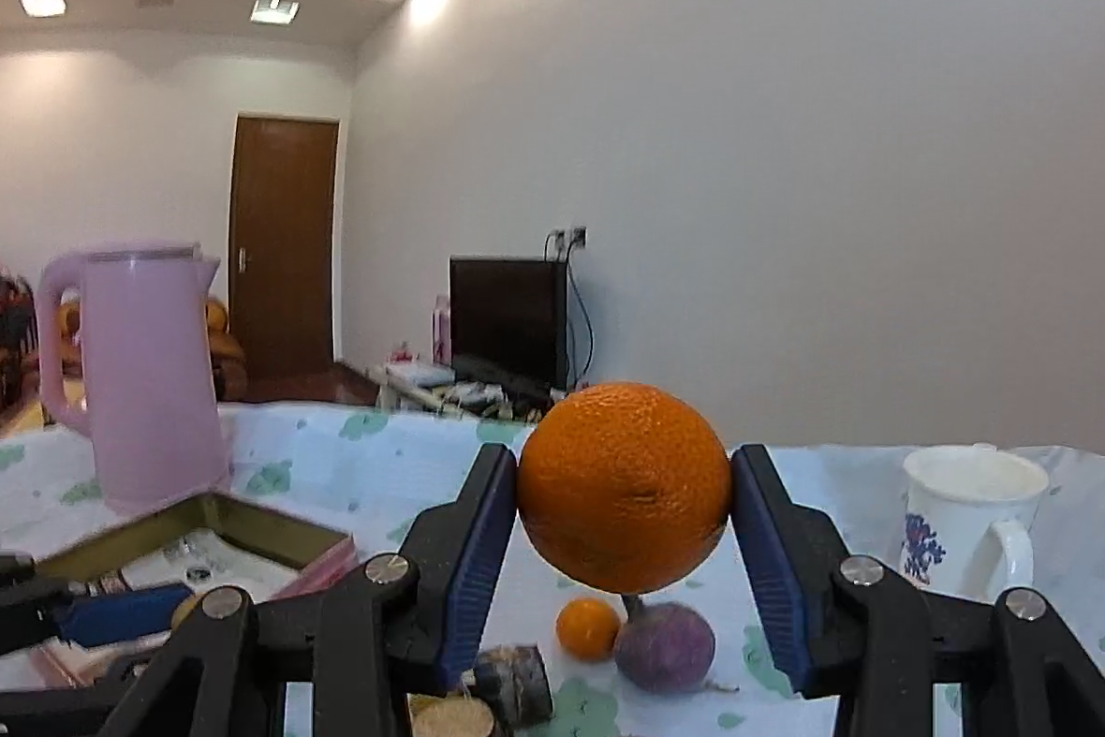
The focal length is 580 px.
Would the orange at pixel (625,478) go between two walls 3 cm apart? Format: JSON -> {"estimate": false}
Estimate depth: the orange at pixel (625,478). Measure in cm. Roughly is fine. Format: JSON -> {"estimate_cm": 10}
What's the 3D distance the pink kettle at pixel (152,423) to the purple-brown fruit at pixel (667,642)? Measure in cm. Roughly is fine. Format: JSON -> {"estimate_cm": 42}
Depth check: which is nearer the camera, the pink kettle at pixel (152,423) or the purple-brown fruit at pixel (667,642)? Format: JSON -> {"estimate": "purple-brown fruit"}
